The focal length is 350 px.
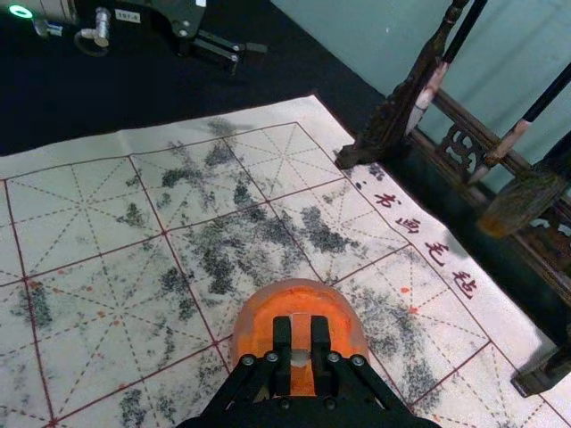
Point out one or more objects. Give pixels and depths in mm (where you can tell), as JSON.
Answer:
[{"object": "orange dish", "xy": [259, 322], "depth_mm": 238}, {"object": "small block", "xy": [302, 333]}]

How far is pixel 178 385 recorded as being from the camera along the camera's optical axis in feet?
0.719

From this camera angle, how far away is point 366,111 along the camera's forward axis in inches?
18.37

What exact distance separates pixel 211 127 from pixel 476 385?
1.112ft

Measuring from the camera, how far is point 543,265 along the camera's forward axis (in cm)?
26.6

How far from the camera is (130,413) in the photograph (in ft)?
0.673

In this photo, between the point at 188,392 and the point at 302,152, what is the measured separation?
260 millimetres

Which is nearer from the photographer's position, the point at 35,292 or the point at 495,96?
the point at 35,292

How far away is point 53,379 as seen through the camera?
20.8cm

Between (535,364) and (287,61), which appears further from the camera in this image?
(287,61)

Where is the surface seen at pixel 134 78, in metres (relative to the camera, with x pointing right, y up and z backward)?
(-0.176, 0.160, -0.413)

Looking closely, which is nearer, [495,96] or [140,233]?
[140,233]

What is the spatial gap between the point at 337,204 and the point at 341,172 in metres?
0.048

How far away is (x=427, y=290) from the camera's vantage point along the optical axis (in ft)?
0.973

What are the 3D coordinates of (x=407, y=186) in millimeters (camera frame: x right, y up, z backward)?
(135, 30, -383)

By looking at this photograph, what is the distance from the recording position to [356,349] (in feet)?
0.774

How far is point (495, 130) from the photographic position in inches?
15.42

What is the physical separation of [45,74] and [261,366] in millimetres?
416
